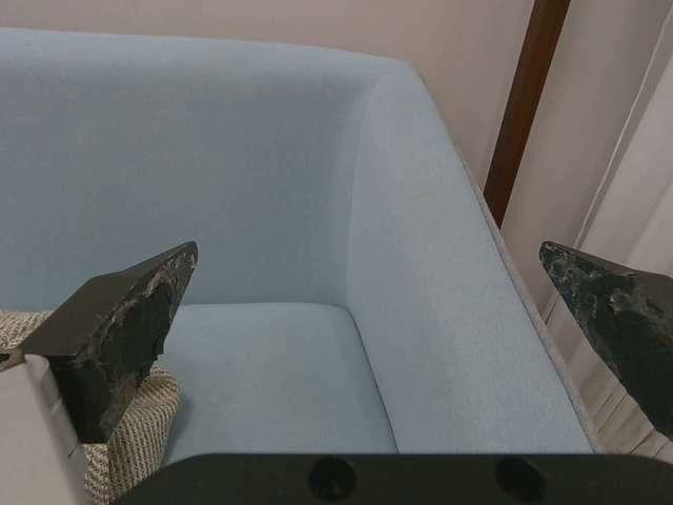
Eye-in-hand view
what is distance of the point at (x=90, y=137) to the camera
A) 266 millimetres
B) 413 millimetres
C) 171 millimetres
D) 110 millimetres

B

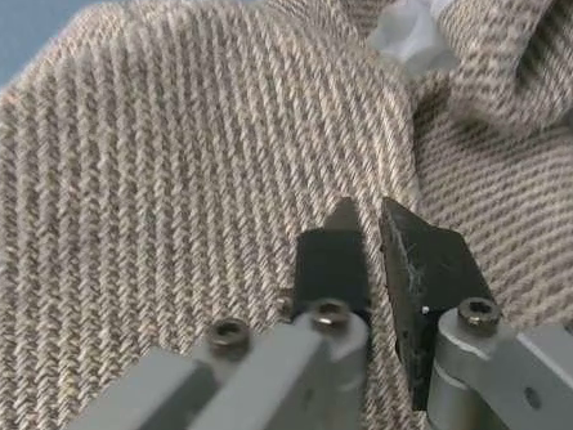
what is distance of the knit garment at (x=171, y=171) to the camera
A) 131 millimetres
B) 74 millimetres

A

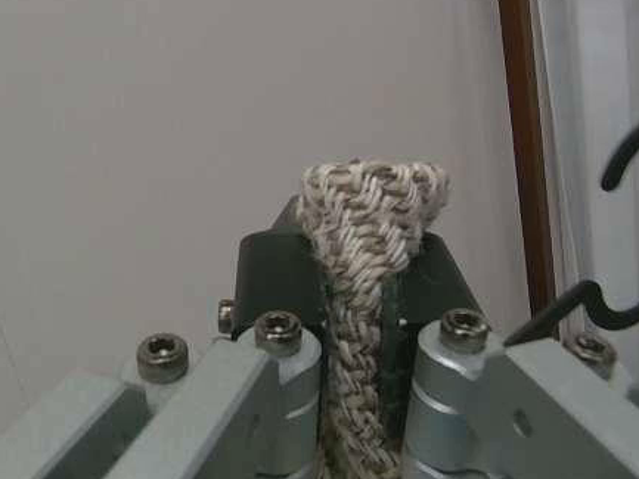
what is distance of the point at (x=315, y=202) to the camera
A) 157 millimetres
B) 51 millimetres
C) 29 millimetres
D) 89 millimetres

A

